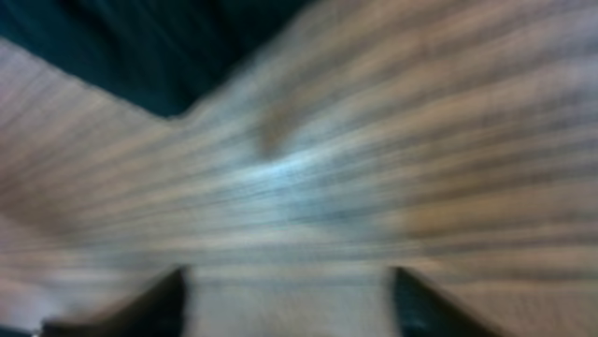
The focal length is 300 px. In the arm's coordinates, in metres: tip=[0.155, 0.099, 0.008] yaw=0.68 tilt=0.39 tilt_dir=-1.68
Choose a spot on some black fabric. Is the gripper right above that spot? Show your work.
Black fabric: at (154, 50)
Where the gripper would land: (313, 224)
Error right in the image ≈ -0.047 m
Error up in the image ≈ 0.059 m
Image right, in the arm's axes = (cos(yaw), sin(yaw)) = (cos(0.68), sin(0.68)) = (0.778, 0.629)
Image up, in the arm's axes = (-sin(yaw), cos(yaw)) = (-0.629, 0.778)
Move = error right × image right + error up × image up = -0.047 × (0.778, 0.629) + 0.059 × (-0.629, 0.778) = (-0.074, 0.016) m
Target = tip + move = (0.155, 0.099) + (-0.074, 0.016) = (0.081, 0.115) m
Distance to move = √((-0.074)² + 0.016²) = 0.076 m
Lined up (within 0.02 m)? 0.076 ≥ 0.02, so no
